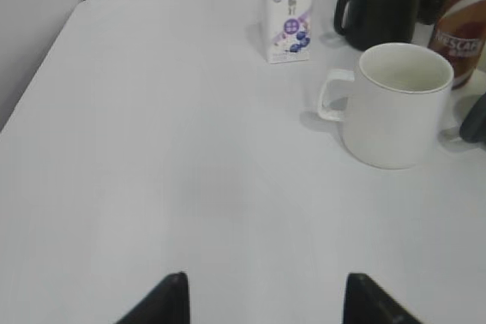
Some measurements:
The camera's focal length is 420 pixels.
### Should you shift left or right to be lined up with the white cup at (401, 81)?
right

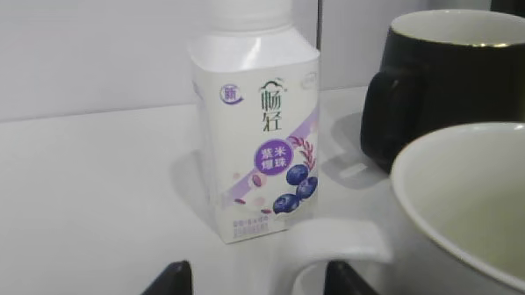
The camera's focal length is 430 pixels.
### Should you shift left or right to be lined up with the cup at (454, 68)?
right

